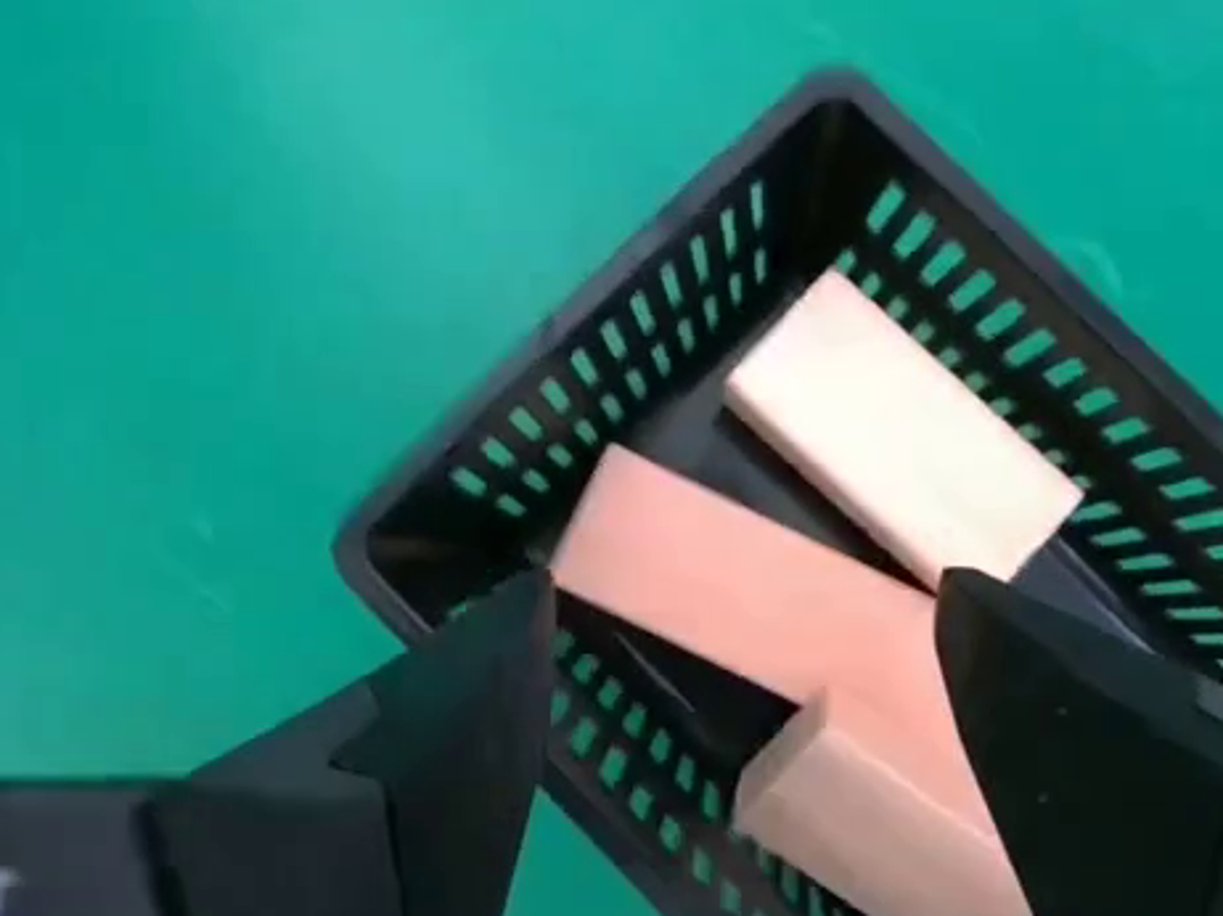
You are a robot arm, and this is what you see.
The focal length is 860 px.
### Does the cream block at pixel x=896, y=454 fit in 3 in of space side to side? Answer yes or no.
Yes

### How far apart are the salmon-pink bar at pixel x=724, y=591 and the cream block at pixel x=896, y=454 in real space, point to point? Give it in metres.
0.040

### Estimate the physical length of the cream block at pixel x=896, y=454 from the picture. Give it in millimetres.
60

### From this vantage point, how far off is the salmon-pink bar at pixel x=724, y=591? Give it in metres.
0.160

